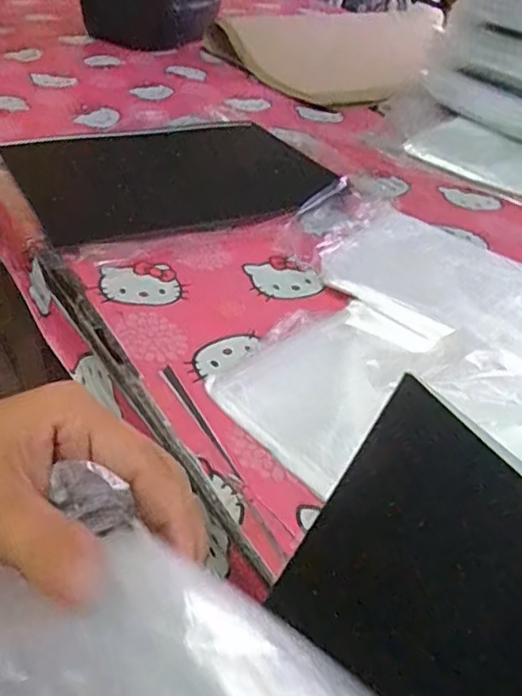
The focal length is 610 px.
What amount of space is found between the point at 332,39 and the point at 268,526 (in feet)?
4.32

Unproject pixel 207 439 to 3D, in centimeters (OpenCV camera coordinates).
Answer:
(-4.1, 6.8, 46.0)

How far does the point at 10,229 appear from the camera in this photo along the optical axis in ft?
2.28

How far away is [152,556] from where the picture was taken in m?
0.18

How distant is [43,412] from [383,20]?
1.50 meters

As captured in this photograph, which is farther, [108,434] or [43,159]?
[43,159]

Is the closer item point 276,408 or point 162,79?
point 276,408

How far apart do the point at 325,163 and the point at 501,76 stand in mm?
363

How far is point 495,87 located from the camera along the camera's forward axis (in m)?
1.04

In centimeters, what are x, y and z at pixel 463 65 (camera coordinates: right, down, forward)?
(35.8, -50.3, 108.6)

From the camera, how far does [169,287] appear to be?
0.59 meters

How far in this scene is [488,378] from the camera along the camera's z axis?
1.549ft

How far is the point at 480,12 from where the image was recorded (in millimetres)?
1008

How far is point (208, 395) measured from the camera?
1.602ft

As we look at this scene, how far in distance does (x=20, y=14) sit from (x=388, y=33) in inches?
35.05

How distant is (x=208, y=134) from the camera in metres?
0.89

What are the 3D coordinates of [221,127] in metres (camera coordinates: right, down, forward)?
(-0.059, -0.331, 0.898)

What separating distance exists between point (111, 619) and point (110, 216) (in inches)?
30.47

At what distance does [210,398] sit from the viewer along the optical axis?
0.49 m

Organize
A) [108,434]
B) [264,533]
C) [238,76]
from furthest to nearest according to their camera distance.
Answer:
[238,76] → [264,533] → [108,434]

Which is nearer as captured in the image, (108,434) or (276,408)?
(108,434)

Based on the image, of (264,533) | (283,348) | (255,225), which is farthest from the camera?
(255,225)

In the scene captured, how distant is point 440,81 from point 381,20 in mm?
449
